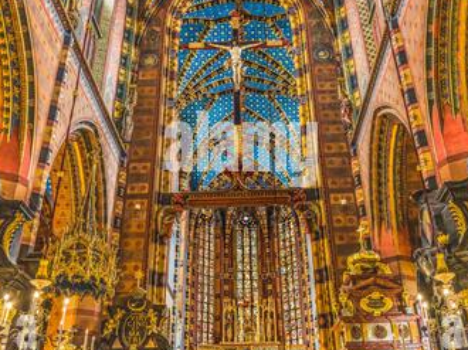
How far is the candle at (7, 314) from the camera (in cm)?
709.6
